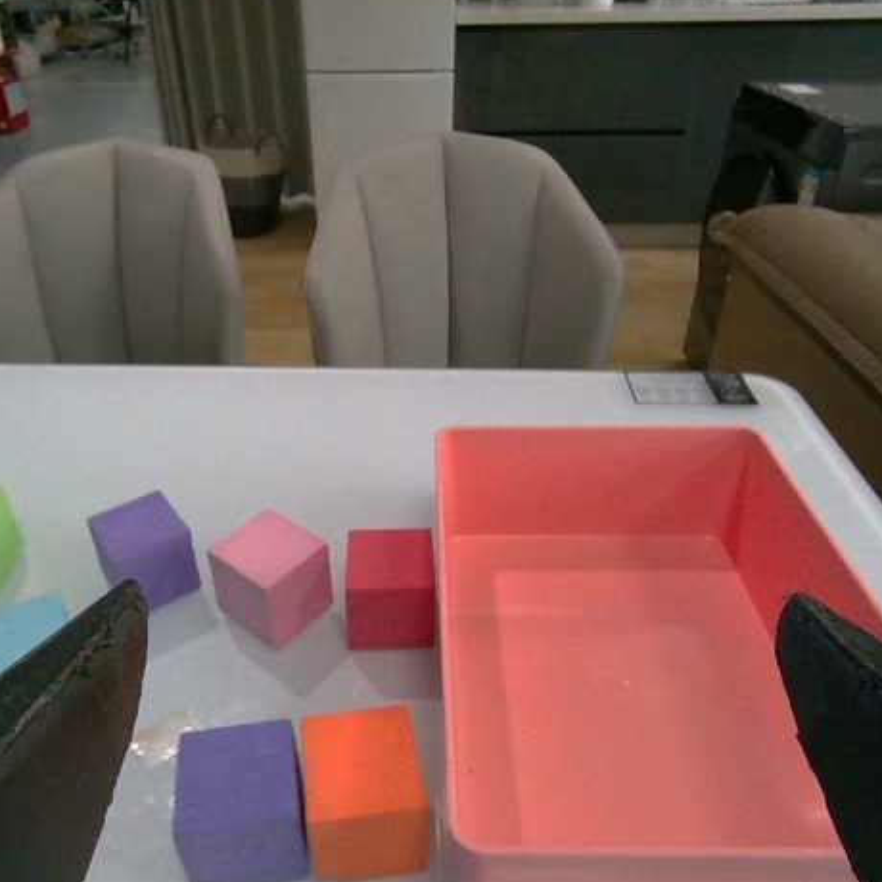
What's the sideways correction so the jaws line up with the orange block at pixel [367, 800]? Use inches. Left by 1.0 in
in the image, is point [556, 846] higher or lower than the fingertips Lower
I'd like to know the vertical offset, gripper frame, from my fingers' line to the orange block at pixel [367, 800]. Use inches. Down by 10.6 in
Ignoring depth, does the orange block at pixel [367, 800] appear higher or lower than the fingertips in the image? Lower
